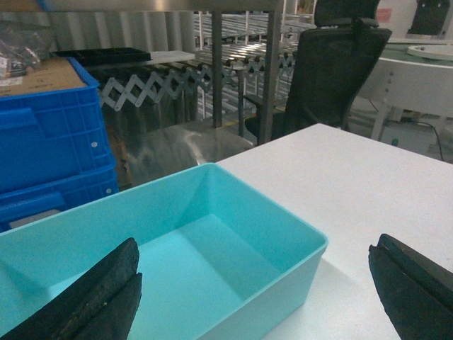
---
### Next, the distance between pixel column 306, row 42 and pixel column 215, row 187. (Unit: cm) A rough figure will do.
89 cm

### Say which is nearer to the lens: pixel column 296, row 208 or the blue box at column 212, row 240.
the blue box at column 212, row 240

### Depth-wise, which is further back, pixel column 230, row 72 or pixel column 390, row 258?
pixel column 230, row 72

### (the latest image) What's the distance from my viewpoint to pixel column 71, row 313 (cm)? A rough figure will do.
7 cm

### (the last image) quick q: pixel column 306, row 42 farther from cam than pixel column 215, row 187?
yes

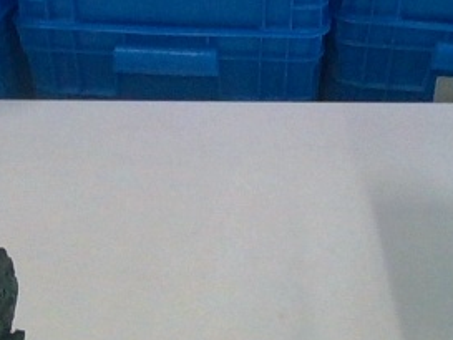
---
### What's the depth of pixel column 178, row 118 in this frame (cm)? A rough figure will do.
61 cm

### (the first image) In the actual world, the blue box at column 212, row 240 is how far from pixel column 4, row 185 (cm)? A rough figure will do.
37 cm

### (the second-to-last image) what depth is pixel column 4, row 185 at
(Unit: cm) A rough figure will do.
49 cm

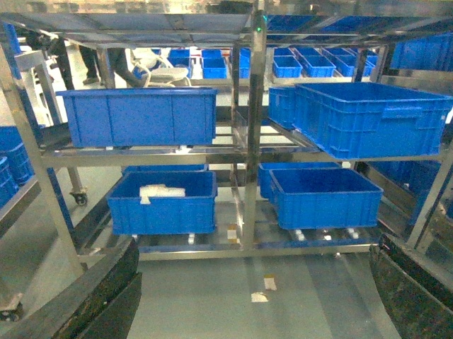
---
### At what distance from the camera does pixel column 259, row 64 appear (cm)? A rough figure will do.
76 cm

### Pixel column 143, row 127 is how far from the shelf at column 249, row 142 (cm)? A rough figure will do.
33 cm

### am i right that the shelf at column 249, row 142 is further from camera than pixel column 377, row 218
no

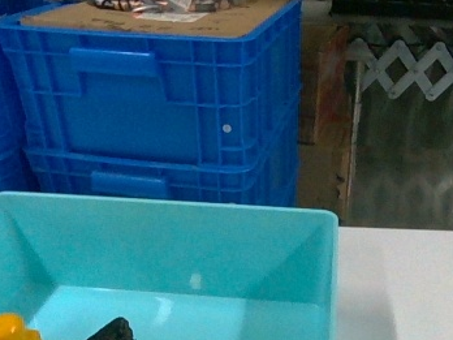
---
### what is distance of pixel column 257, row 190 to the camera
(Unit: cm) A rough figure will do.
71 cm

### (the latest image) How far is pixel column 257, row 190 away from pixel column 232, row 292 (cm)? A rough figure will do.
24 cm

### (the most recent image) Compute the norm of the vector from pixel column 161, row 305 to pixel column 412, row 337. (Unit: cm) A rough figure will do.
23 cm

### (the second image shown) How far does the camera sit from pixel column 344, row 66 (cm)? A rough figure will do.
71 cm

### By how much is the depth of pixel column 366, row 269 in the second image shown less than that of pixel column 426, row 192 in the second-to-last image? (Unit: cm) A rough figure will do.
69 cm

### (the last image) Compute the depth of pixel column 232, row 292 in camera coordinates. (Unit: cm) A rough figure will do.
49 cm

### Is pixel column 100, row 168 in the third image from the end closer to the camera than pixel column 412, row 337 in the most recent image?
no

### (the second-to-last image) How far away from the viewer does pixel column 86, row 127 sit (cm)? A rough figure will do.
88 cm

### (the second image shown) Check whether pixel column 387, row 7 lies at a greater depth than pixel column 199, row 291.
yes

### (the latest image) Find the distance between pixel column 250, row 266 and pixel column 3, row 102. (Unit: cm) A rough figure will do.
42 cm

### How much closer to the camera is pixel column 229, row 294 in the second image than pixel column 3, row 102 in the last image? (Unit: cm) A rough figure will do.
29 cm

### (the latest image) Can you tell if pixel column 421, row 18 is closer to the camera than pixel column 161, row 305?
no

